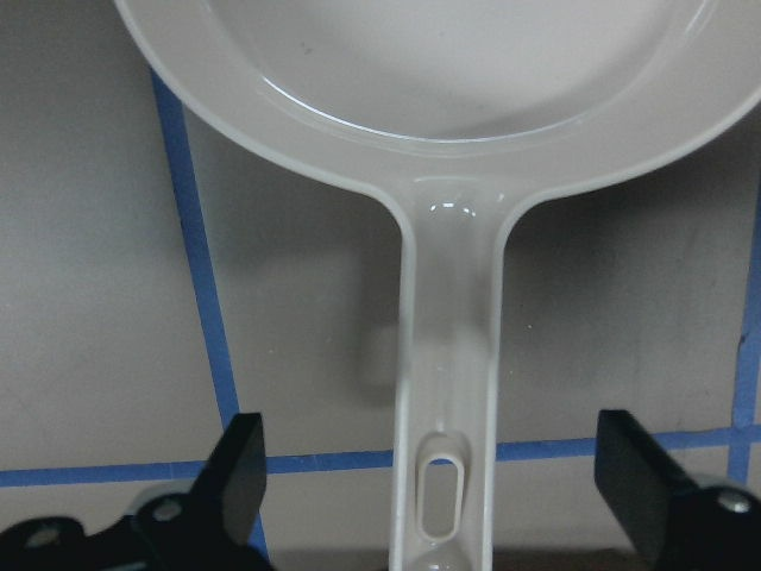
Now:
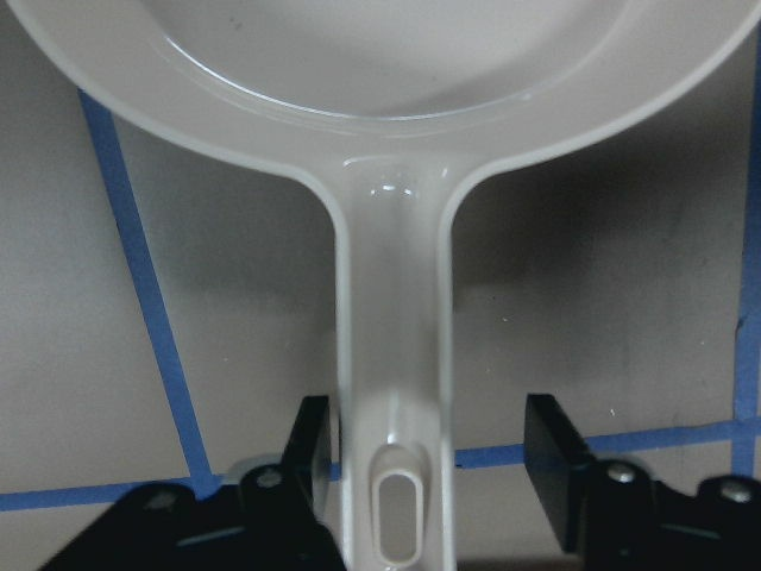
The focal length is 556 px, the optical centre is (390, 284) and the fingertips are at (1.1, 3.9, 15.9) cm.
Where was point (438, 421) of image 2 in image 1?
[483, 415]
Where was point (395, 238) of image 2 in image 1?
[450, 250]
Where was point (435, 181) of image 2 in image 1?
[492, 203]
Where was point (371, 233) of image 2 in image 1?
[429, 245]
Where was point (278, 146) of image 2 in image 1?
[352, 164]
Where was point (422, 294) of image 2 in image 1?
[475, 303]
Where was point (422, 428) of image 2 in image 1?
[466, 420]
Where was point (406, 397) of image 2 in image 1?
[453, 392]
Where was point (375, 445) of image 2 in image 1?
[423, 432]
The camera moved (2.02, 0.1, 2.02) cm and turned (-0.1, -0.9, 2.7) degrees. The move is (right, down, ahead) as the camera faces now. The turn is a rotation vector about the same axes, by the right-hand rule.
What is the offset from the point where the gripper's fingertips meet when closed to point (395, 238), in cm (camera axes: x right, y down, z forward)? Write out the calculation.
Match in image 1: (450, 250)
Lens distortion: small
With the camera's turn undone = (450, 250) rotated by (0.1, 0.9, -2.7) degrees = (457, 246)
Shift in x = 457 - 395 = 62 px
Pixels from centre = 457 - 390 = 67 px
Depth = (focal length · move right - pixels from centre · move ahead) / shift = (556 · 2.02 - 67 · 2.02) / 62 = (1123.12 - 135.34) / 62 = 987.78 / 62 = 15.9 cm
Right of the camera = (x - centre x) · depth / focal length = (395 - 390) · 15.9 / 556 = 0.1 cm
Down from the camera = (y - centre y) · depth / focal length = (238 - 284) · 15.9 / 556 = -1.3 cm
From the fingertips = (right, down, depth) - fingertips = (0.1, -1.3, 15.9) - (1.1, 3.9, 15.9) = (-1.0, -5.2, 0.0) cm
Between the fingers? no
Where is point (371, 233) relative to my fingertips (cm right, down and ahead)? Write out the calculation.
Match in image 1: (429, 245)
Lens distortion: small
With the camera's turn undone = (429, 245) rotated by (0.1, 0.9, -2.7) degrees = (436, 242)
Shift in x = 436 - 371 = 65 px
Pixels from centre = 436 - 390 = 46 px
Depth = (focal length · move right - pixels from centre · move ahead) / shift = (556 · 2.02 - 46 · 2.02) / 65 = (1123.12 - 92.92) / 65 = 1030.2 / 65 = 15.8 cm
Right of the camera = (x - centre x) · depth / focal length = (371 - 390) · 15.8 / 556 = -0.5 cm
Down from the camera = (y - centre y) · depth / focal length = (233 - 284) · 15.8 / 556 = -1.4 cm
From the fingertips = (right, down, depth) - fingertips = (-0.5, -1.4, 15.8) - (1.1, 3.9, 15.9) = (-1.6, -5.3, -0.1) cm
Between the fingers? no
